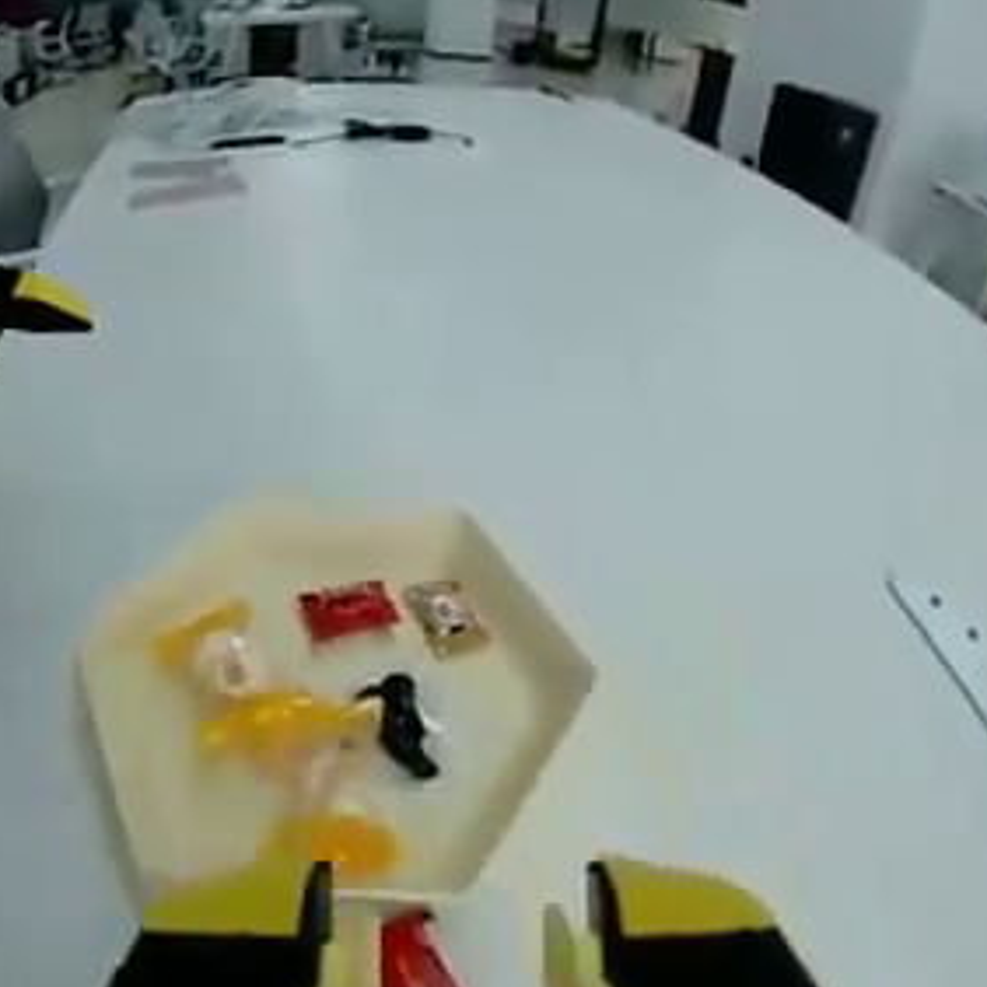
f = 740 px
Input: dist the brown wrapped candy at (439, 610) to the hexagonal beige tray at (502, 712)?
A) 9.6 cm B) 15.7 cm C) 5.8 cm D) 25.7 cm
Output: C
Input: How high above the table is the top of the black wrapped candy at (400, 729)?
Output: 1.6 cm
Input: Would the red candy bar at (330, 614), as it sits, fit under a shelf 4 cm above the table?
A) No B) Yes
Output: B
